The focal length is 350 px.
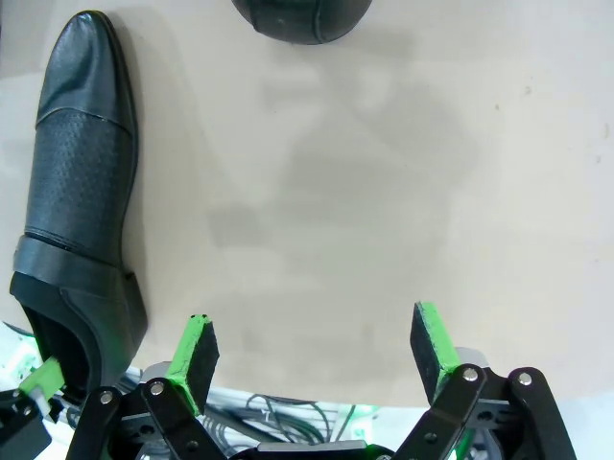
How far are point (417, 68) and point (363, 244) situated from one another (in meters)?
0.118

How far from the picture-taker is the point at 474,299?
243mm

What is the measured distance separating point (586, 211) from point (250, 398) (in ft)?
1.719

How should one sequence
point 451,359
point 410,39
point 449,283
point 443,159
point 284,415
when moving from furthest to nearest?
point 284,415
point 449,283
point 443,159
point 410,39
point 451,359

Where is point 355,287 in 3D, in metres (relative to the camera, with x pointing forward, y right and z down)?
(0.245, 0.034, 0.034)

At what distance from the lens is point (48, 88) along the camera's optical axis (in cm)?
16.5

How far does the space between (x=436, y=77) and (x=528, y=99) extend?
0.210 feet

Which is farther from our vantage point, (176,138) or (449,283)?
(449,283)

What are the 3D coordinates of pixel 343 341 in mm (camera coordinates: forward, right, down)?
(269, 29, 81)

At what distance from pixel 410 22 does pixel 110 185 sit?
20.0cm

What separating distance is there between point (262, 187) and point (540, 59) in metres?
0.201

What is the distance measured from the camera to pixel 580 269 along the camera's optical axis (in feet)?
0.737

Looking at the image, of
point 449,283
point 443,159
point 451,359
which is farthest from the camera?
point 449,283

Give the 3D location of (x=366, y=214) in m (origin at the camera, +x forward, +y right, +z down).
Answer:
(0.220, 0.038, -0.016)

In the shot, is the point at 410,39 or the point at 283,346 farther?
the point at 283,346

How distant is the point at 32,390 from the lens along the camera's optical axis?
15.0 centimetres

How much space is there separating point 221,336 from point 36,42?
288mm

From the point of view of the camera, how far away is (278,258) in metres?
0.239

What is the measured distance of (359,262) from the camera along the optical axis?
236mm

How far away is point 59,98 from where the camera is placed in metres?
0.164

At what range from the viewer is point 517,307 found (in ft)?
0.799

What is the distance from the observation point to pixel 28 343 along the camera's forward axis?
0.523 m

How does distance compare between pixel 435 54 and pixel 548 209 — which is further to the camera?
pixel 548 209
